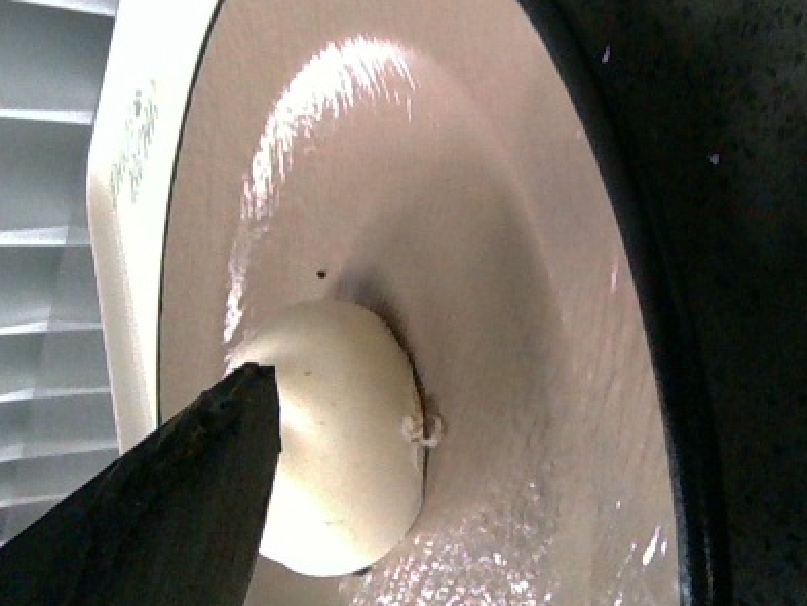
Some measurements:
depth to the beige plate located at (389, 155) (cm)	18.0
sideways alignment to the beige plate located at (389, 155) (cm)	left 3.8
